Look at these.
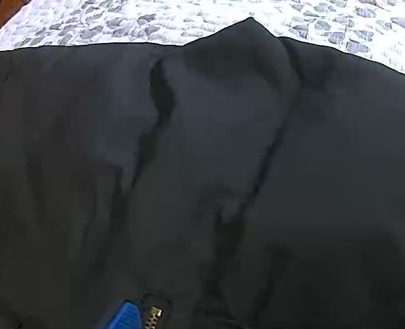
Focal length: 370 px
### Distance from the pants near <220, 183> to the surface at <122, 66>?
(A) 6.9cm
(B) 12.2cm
(B)

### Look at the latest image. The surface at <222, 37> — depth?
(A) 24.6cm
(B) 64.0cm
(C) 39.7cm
(A)

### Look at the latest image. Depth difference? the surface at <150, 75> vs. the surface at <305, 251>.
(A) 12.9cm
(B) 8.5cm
(B)

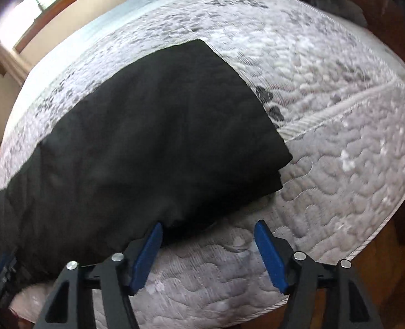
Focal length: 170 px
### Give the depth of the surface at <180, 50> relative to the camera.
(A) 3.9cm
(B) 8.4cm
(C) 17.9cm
(C)

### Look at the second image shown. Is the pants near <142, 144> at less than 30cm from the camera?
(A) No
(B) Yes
(B)

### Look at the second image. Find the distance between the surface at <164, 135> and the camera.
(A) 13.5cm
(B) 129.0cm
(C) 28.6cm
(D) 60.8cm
(A)

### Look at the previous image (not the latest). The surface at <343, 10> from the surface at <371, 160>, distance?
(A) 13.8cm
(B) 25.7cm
(B)

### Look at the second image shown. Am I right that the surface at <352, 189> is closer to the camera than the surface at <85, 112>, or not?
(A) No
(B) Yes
(B)

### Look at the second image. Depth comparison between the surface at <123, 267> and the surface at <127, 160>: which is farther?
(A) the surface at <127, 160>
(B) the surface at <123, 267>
(A)

